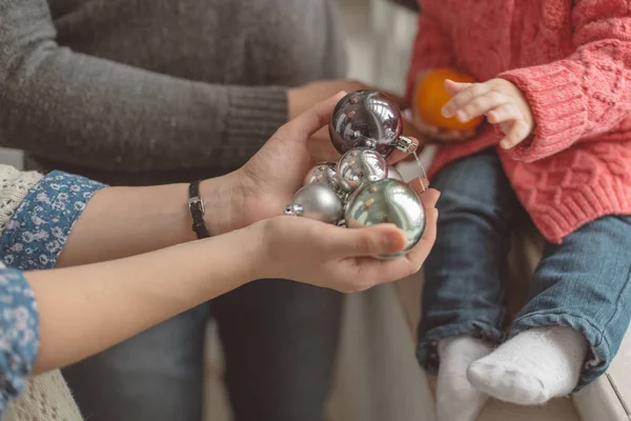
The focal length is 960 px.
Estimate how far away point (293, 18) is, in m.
0.978
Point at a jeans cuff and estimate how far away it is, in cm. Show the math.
Pixel: (581, 326)
Endpoints: (527, 315), (609, 363)
Span in pixels = √((609 − 527)² + (363 − 315)²) = 95 px
Real span ≈ 8.1 cm
Depth = focal length × real span / span in pixels = 960 × 8.1 / 95 = 81.9 cm
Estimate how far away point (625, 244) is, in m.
0.878
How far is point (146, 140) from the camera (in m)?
0.940
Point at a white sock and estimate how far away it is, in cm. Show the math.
Pixel: (532, 366)
Endpoints: (471, 383), (587, 348)
Span in pixels = √((587 − 471)² + (383 − 348)²) = 121 px
Real span ≈ 10.2 cm
Depth = focal length × real span / span in pixels = 960 × 10.2 / 121 = 80.9 cm
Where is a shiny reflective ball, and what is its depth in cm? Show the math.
Pixel: (388, 209)
Endpoints: (351, 197), (424, 222)
Span in pixels = √((424 − 351)² + (222 − 197)²) = 77 px
Real span ≈ 5.9 cm
Depth = focal length × real span / span in pixels = 960 × 5.9 / 77 = 73.6 cm
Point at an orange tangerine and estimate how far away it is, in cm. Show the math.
Pixel: (440, 98)
Endpoints: (429, 71), (452, 129)
Span in pixels = √((452 − 429)² + (129 − 71)²) = 62 px
Real span ≈ 6.3 cm
Depth = focal length × real span / span in pixels = 960 × 6.3 / 62 = 97.5 cm
